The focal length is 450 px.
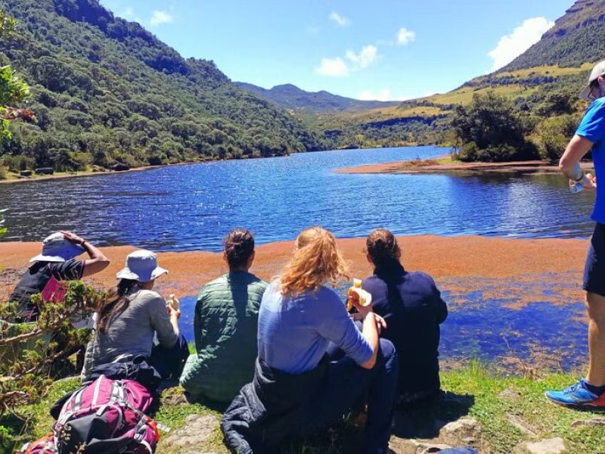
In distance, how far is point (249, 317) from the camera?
4.29m

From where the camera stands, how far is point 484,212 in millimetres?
24039

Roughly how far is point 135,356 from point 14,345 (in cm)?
103

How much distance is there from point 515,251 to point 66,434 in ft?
48.1

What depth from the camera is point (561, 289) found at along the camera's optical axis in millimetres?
10331

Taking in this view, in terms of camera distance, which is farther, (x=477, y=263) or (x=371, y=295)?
(x=477, y=263)

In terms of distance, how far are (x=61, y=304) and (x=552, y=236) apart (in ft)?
60.2

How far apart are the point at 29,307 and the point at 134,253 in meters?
1.45

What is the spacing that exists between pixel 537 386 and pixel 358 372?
8.72ft

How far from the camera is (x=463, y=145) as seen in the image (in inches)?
2431

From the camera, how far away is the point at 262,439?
332 centimetres

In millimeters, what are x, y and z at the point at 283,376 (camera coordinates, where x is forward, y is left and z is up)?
(3163, 130, -1053)

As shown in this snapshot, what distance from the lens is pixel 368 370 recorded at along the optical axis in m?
3.35

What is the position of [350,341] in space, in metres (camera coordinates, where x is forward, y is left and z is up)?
(3.11, -0.33, -0.80)

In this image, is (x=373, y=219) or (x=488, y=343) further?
(x=373, y=219)

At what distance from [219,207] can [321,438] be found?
2883 cm

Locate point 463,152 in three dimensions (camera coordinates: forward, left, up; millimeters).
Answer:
(61198, -22170, 10224)

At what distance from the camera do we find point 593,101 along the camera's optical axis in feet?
13.1

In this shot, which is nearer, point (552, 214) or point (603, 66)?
point (603, 66)

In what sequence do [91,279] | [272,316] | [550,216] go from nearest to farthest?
[272,316] < [91,279] < [550,216]

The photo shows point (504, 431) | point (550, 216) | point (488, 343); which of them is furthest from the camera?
point (550, 216)

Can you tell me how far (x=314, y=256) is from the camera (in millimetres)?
3140

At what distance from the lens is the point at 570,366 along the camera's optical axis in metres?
6.42
